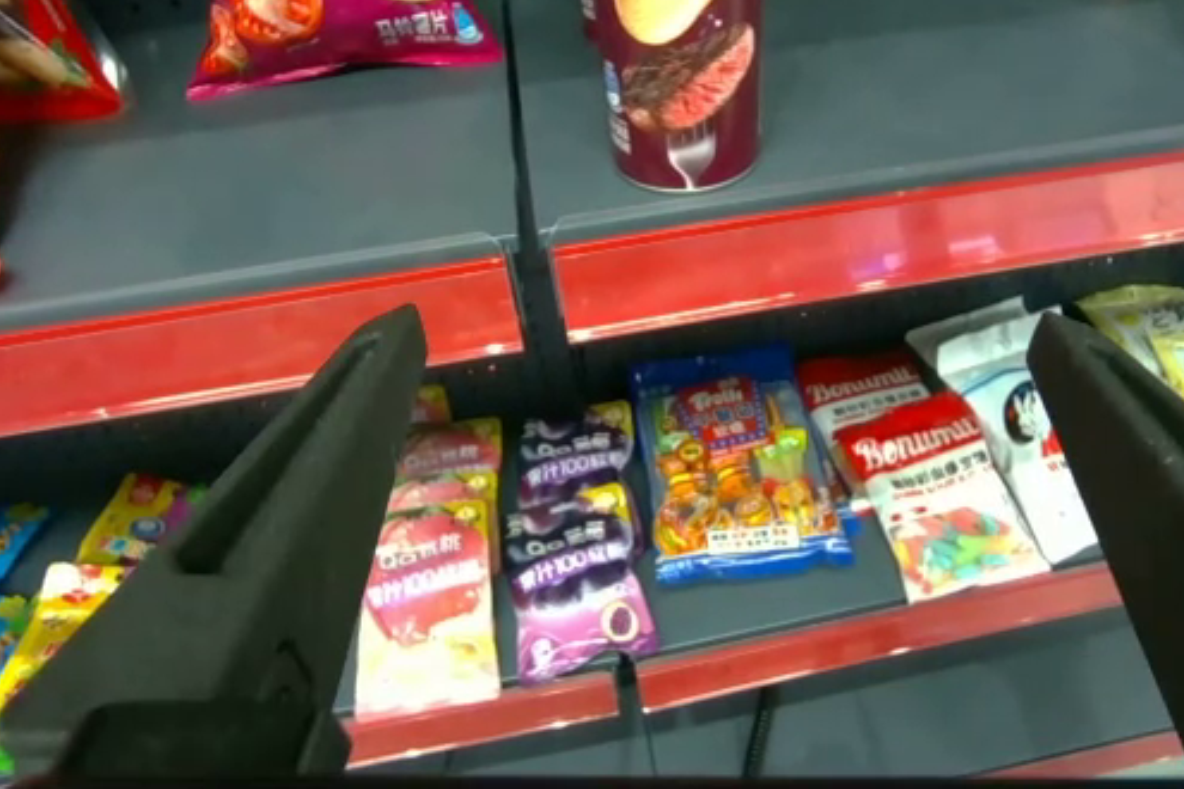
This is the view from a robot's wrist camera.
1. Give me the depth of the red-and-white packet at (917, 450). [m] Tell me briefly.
Relative to the camera, the red-and-white packet at (917, 450) sits at a depth of 0.678 m.
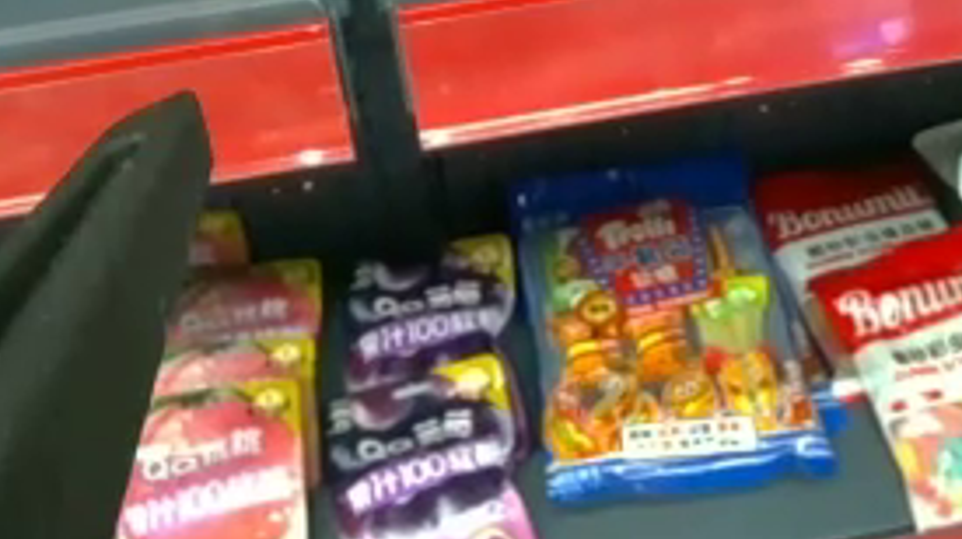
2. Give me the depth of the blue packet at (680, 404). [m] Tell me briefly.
Relative to the camera, the blue packet at (680, 404) sits at a depth of 0.653 m.
